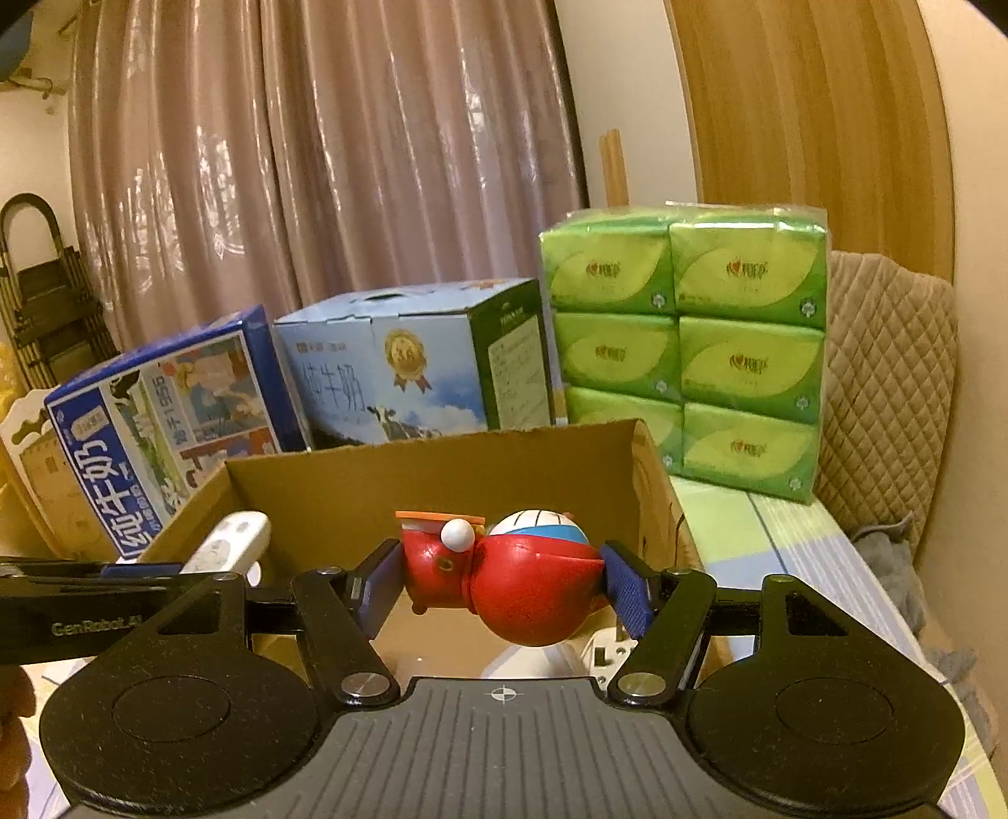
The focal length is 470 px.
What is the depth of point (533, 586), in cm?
11.5
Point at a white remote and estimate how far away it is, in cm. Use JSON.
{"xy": [239, 538], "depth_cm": 20.4}
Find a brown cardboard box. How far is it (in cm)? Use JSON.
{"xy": [331, 504], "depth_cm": 35.0}
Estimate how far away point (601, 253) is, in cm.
38.7
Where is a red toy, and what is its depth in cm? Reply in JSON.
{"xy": [530, 576], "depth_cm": 11.5}
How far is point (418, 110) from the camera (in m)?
1.070
